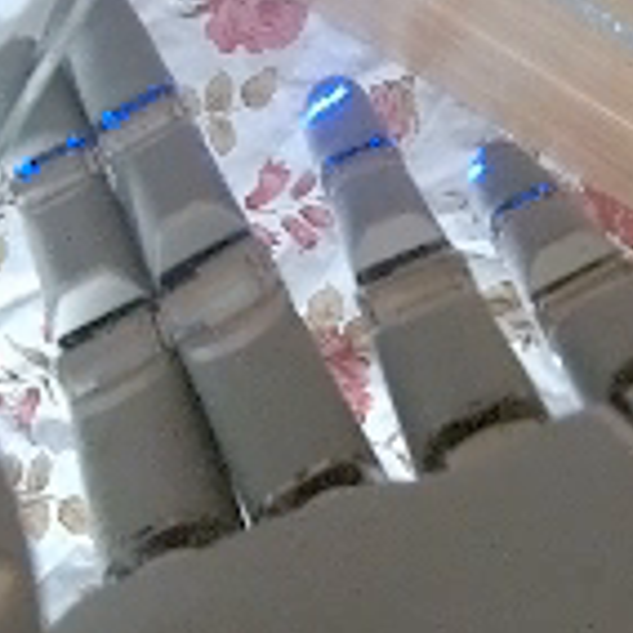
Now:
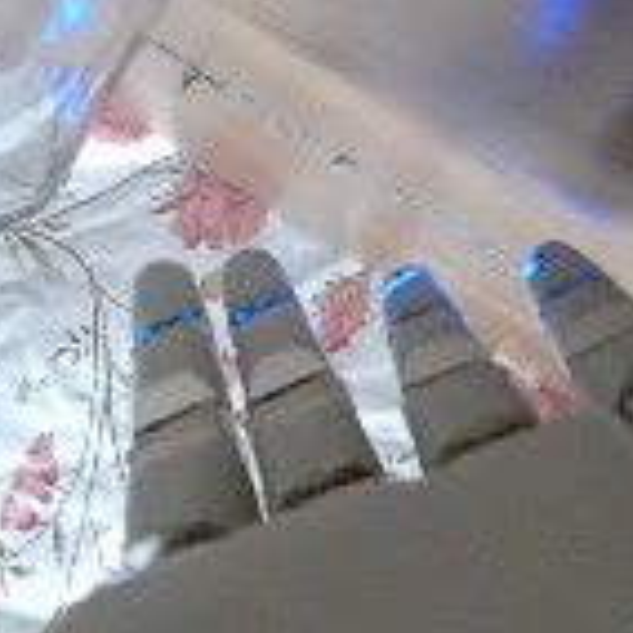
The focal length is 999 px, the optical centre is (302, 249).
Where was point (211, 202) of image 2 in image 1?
[245, 4]
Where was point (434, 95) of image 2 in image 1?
out of view
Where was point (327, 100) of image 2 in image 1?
out of view
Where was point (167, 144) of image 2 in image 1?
out of view
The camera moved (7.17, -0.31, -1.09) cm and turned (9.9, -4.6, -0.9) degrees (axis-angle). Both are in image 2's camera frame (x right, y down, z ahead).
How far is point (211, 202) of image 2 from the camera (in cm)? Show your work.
In image 1: (245, 4)
Lens distortion: small, but non-square pixels can throw off triangulation
Depth by eye ≈ 60.3 cm
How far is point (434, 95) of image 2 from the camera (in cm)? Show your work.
In image 1: out of view, so can't triangulate
Depth by eye ≈ 20.1 cm
